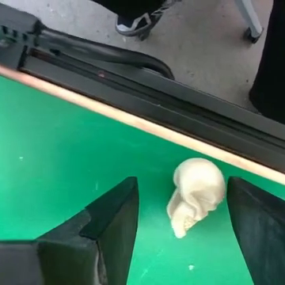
lens-to-spot at pixel column 55, row 147 distance:
11 centimeters
distance between the spot at pixel column 106, row 97 and the small cream plastic skull at pixel column 198, row 191:
5 centimeters
estimated depth of the small cream plastic skull at pixel column 198, row 191:
10 centimeters
the spot at pixel column 112, row 127–the spot at pixel column 187, row 222 distance:
5 centimeters
the spot at pixel column 252, row 114 distance from the spot at pixel column 211, row 180:
3 centimeters
